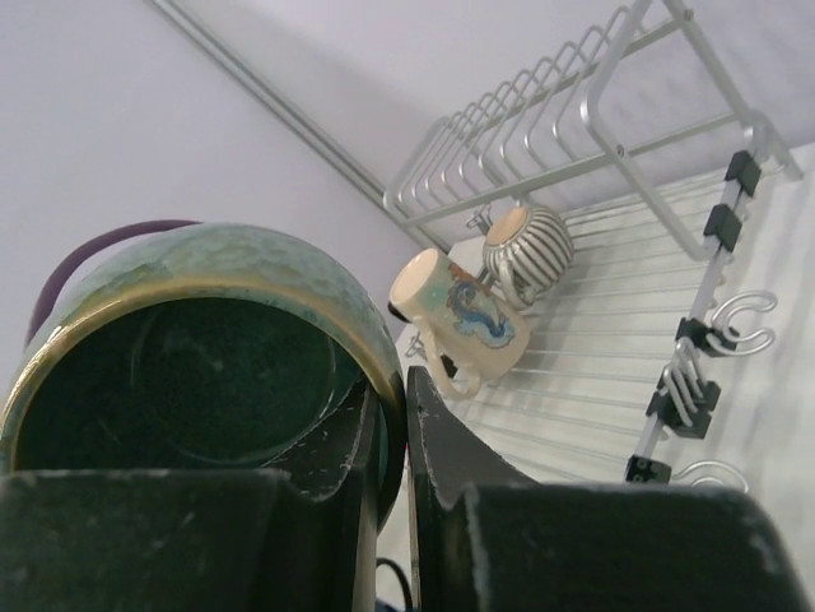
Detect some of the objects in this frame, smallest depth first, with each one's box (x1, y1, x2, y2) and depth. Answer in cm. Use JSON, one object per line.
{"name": "white metal dish rack", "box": [385, 0, 802, 492], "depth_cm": 49.0}
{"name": "mug with seahorse design", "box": [390, 249, 530, 399], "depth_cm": 50.8}
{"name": "striped ceramic mug", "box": [483, 207, 574, 310], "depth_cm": 54.7}

